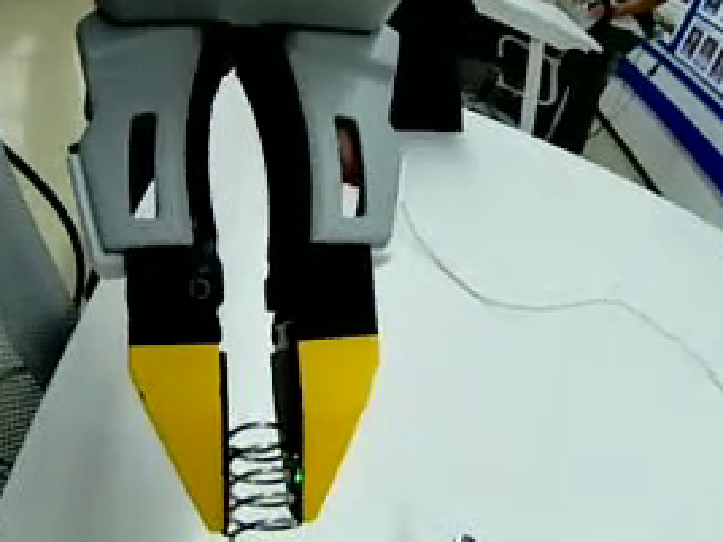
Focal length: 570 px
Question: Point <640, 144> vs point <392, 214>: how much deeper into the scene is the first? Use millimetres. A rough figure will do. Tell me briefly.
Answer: Point <640, 144> sits deeper in the scene than point <392, 214>, by 3262 mm.

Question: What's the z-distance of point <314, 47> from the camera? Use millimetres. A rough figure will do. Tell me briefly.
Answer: The distance between the lens and point <314, 47> is 139 mm.

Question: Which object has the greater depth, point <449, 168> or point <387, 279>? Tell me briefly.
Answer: Ranking point <449, 168> and point <387, 279> by depth, the farther comes out as point <449, 168>.

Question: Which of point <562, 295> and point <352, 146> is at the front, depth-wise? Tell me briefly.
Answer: Of point <562, 295> and point <352, 146>, nearest the camera position is point <352, 146>.

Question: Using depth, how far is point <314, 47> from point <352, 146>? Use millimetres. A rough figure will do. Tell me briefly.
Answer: The distance separating point <314, 47> and point <352, 146> is roughly 28 mm.

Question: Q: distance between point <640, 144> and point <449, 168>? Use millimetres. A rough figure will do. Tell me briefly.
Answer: In the real scene, point <640, 144> and point <449, 168> are separated by 3386 mm, point to point.

